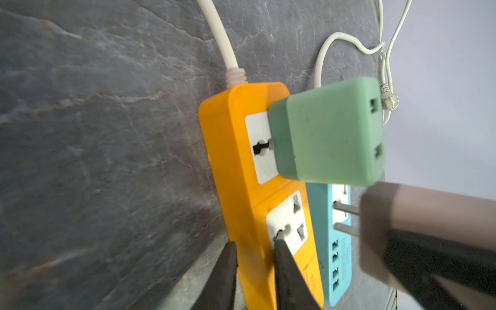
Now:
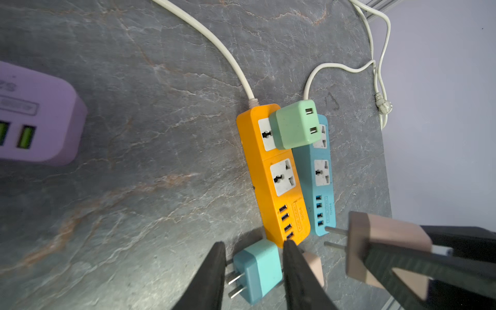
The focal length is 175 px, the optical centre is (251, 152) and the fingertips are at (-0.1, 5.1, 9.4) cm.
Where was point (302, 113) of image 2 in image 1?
[364, 109]
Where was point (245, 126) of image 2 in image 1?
[217, 126]
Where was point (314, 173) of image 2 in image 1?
[332, 206]
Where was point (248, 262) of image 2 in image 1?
out of view
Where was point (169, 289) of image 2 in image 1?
out of view
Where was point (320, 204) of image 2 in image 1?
[337, 253]
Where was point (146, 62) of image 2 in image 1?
out of view
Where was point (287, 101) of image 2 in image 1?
[291, 83]
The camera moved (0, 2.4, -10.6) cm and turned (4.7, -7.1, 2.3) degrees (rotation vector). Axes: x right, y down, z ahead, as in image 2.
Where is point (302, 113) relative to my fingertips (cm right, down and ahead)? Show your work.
Same point in image 1: (364, 109)
Lens distortion: small
With the camera's turn undone = (364, 109) rotated by (-4.7, 7.1, -2.3) degrees = (393, 115)
Shift in x = 393 - 302 = 91 px
Pixels from centre = 393 - 251 = 142 px
Depth = (focal length · move right - pixels from centre · move ahead) / shift = (175 · 0 - 142 · (-10.6)) / 91 = (0 - (-1505.2)) / 91 = 1505.2 / 91 = 16.5 cm
Right of the camera ≈ 4.9 cm
Down from the camera ≈ -3.5 cm
From the fingertips = (right, down, depth) - fingertips = (4.9, -3.5, 16.5) - (-0.1, 5.1, 9.4) = (5.0, -8.6, 7.1) cm
Between the fingers? no
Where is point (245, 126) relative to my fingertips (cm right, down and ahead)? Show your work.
Same point in image 1: (217, 126)
Lens distortion: small
With the camera's turn undone = (217, 126) rotated by (-4.7, 7.1, -2.3) degrees = (239, 142)
Shift in y = 142 - 126 = 16 px
Pixels from centre = 142 - 152 = -10 px
Depth = (focal length · move down - pixels from centre · move ahead) / shift = (175 · 2.4 - (-10) · (-10.6)) / 16 = (420 - 106) / 16 = 314 / 16 = 19.6 cm
Right of the camera = (x - centre x) · depth / focal length = (245 - 251) · 19.6 / 175 = -0.7 cm
Down from the camera = (y - centre y) · depth / focal length = (126 - 152) · 19.6 / 175 = -2.9 cm
From the fingertips = (right, down, depth) - fingertips = (-0.7, -2.9, 19.6) - (-0.1, 5.1, 9.4) = (-0.6, -8.0, 10.2) cm
Between the fingers? no
